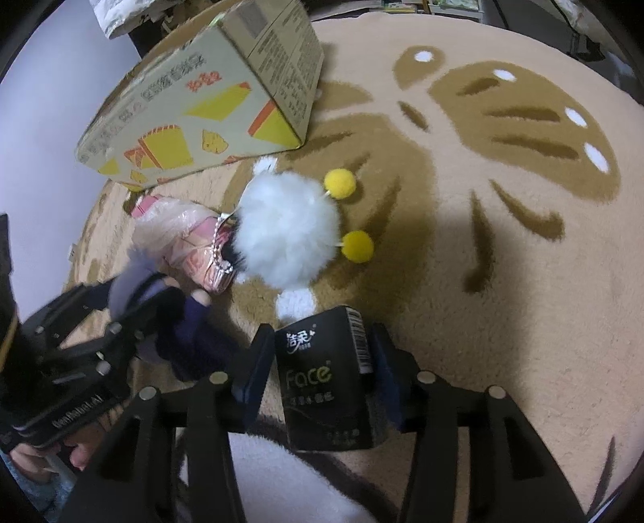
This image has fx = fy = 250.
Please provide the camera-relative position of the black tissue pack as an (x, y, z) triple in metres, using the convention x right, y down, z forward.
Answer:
0.005, 0.059, 0.089
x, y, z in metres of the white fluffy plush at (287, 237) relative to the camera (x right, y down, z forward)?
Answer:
-0.014, -0.013, 0.105
